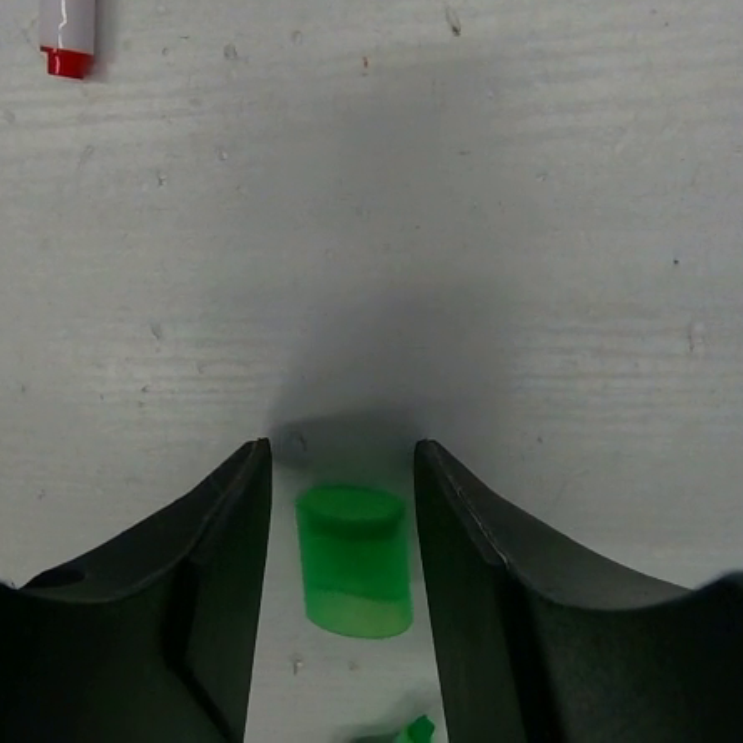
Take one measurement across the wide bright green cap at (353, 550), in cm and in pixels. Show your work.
True size ≈ 3.6 cm
Edge pixels: (350, 485), (359, 636)
Size in pixels = sqrt((359 - 350)^2 + (636 - 485)^2) = 151 px
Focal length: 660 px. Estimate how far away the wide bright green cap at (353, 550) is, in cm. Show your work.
Distance from the camera = focal length * true size / size in pixels = 660 * 3.6 / 151 = 15.7 cm
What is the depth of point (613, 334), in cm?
13.8
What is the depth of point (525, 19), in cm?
12.2
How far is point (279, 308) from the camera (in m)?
0.145
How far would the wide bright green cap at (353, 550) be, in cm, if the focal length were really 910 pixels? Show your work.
Distance from the camera = focal length * true size / size in pixels = 910 * 3.6 / 151 = 21.7 cm
